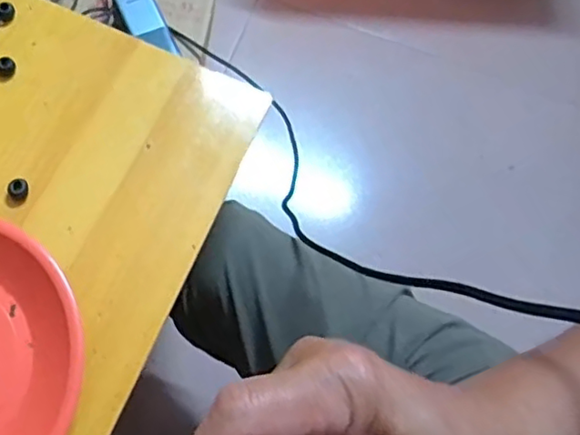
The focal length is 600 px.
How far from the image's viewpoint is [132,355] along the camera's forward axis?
1.301ft

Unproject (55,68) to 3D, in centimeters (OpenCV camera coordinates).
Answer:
(-19.0, -12.0, 44.9)

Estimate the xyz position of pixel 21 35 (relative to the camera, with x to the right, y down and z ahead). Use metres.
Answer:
(-0.226, -0.152, 0.459)

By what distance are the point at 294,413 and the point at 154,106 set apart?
303 mm

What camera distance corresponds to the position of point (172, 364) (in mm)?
866

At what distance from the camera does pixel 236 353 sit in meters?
0.56

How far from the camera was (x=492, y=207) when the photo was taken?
1.31 meters

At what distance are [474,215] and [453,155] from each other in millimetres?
136

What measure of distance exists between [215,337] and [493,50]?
2.884ft

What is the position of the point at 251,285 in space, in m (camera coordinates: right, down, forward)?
(-0.037, 0.056, 0.525)

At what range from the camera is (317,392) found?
0.21 metres

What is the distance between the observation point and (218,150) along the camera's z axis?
0.46 m

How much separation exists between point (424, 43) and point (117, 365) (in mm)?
923

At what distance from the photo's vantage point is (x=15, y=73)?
0.44 meters

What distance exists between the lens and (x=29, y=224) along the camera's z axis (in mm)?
410

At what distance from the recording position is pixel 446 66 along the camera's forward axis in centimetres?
115.4
